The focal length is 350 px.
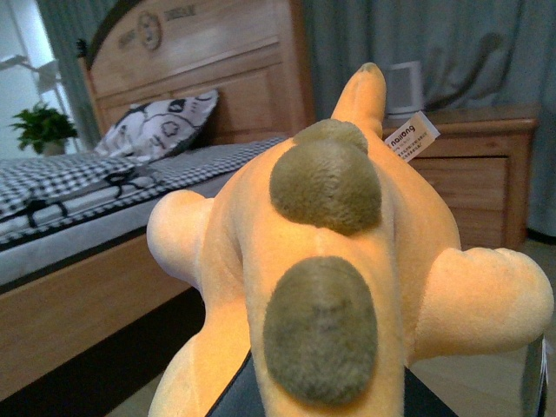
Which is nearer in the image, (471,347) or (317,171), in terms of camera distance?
(317,171)

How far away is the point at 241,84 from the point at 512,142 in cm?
90.1

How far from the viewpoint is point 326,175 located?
0.220 ft

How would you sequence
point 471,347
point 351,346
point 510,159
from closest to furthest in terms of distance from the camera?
point 351,346, point 471,347, point 510,159

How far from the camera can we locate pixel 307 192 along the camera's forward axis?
0.222 feet

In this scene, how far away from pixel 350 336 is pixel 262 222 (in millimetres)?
30

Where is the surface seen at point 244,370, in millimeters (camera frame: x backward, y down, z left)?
(-69, 32, 7)

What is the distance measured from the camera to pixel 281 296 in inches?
2.41

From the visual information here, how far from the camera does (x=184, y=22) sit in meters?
1.335

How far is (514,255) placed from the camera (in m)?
0.138

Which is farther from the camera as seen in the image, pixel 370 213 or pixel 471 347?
pixel 471 347

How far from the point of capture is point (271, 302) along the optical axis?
6.2cm

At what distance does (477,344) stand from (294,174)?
10.3cm

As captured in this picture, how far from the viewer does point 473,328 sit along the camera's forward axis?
121 mm

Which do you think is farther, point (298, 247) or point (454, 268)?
point (454, 268)

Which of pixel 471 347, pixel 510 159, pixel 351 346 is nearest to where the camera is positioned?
pixel 351 346

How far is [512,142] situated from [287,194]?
114.8 centimetres

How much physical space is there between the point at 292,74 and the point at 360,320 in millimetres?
1175

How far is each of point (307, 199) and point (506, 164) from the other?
1159 millimetres

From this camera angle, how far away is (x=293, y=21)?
3.532 feet

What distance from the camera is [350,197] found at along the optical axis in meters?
0.067

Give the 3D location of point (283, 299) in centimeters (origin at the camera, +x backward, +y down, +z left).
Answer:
(-6.0, 1.5, -0.1)

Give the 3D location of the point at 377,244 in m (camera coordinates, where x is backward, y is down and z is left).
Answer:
(-0.070, 0.007, -0.020)
